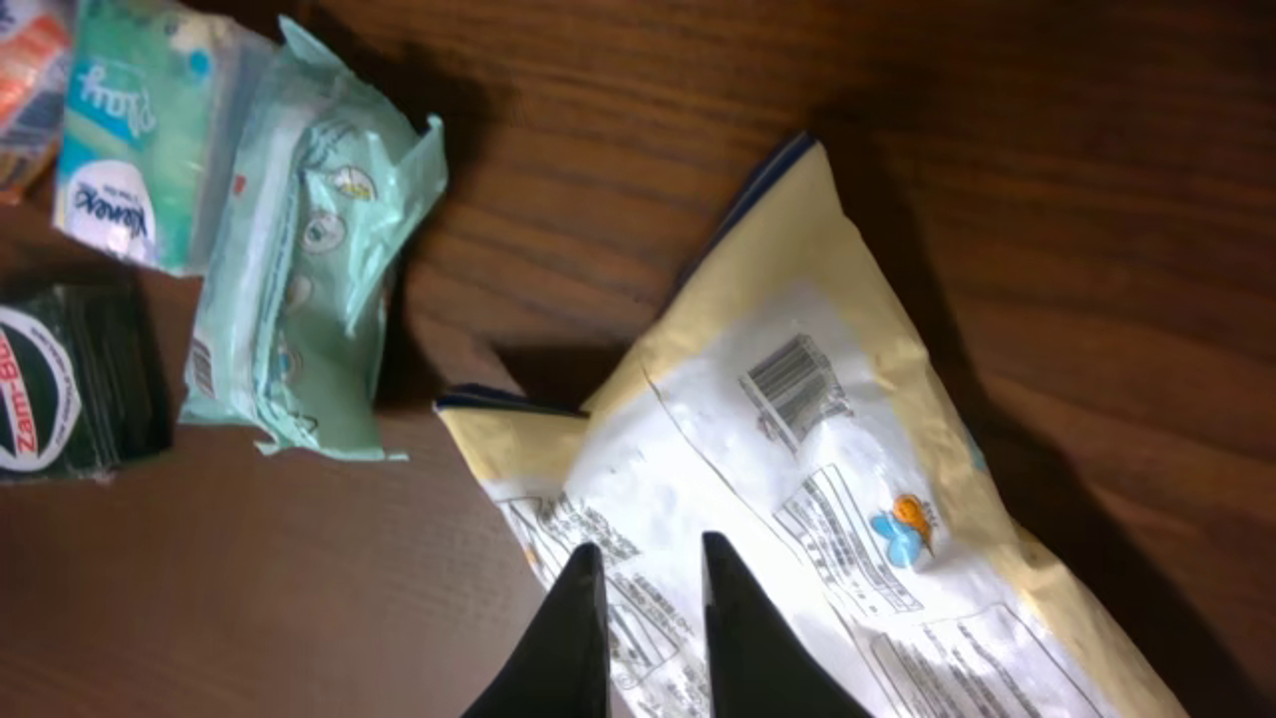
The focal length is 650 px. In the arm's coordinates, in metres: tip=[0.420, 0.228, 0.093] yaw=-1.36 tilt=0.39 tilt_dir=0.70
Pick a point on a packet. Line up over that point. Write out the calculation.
Packet: at (772, 435)
Going straight down, the gripper lands at: (684, 473)
Error right in the image ≈ 0.021 m
Error up in the image ≈ 0.011 m
Image right, in the arm's axes = (cos(yaw), sin(yaw)) = (cos(-1.36), sin(-1.36)) = (0.209, -0.978)
Image up, in the arm's axes = (-sin(yaw), cos(yaw)) = (0.978, 0.209)
Move = error right * image right + error up * image up = 0.021 * (0.209, -0.978) + 0.011 * (0.978, 0.209) = (0.015, -0.018) m
New position = tip + move = (0.420, 0.228) + (0.015, -0.018) = (0.435, 0.210) m
Length of the move = sqrt(0.015^2 + (-0.018)^2) = 0.023 m
Lined up already (within 0.02 m)? 0.023 >= 0.02, so no
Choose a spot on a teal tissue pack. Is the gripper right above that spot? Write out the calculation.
Teal tissue pack: at (339, 170)
Going straight down, the gripper lands at: (684, 473)
Error right in the image ≈ -0.085 m
Error up in the image ≈ 0.074 m
Image right, in the arm's axes = (cos(yaw), sin(yaw)) = (cos(-1.36), sin(-1.36)) = (0.209, -0.978)
Image up, in the arm's axes = (-sin(yaw), cos(yaw)) = (0.978, 0.209)
Move = error right * image right + error up * image up = -0.085 * (0.209, -0.978) + 0.074 * (0.978, 0.209) = (0.055, 0.099) m
New position = tip + move = (0.420, 0.228) + (0.055, 0.099) = (0.475, 0.327) m
Length of the move = sqrt(0.055^2 + 0.099^2) = 0.113 m
Lined up (within 0.02 m)? 0.113 >= 0.02, so no
